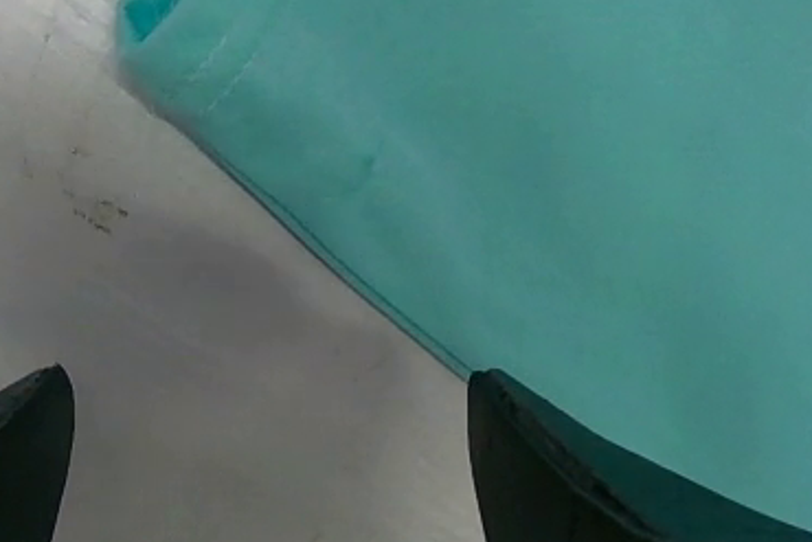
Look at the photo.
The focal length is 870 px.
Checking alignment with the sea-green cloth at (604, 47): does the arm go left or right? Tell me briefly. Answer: Confirmed: right.
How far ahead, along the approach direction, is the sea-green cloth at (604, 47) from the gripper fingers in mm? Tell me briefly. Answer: About 69 millimetres along the axis.
